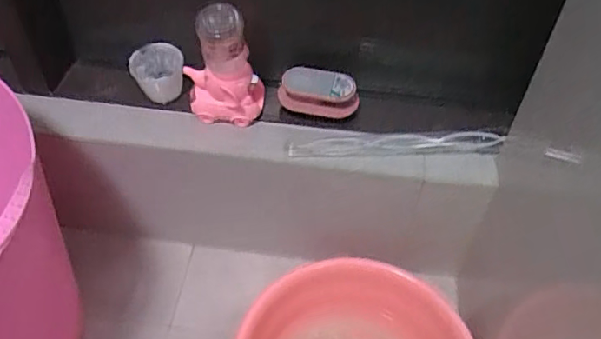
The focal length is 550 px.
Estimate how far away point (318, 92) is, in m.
0.765
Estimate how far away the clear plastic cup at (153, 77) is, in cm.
78.8
